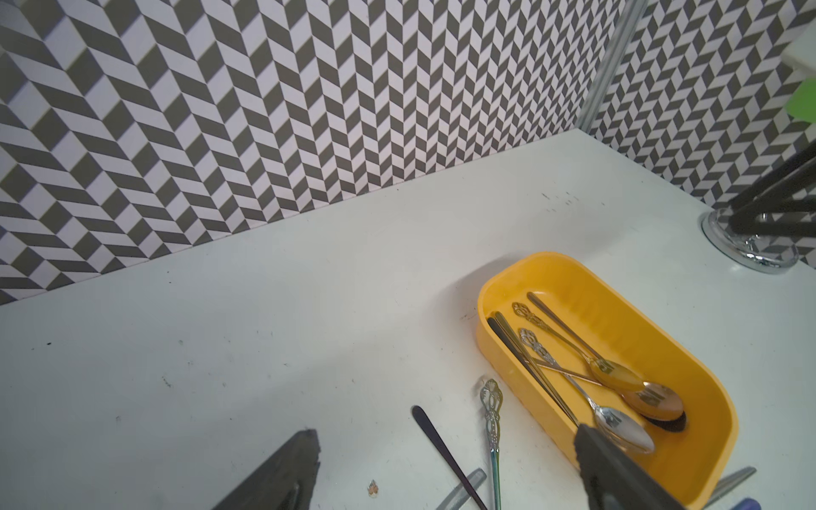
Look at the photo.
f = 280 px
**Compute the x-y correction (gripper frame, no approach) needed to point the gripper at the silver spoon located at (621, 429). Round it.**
19 cm right / 17 cm down.

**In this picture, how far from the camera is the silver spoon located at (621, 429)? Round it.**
29 cm.

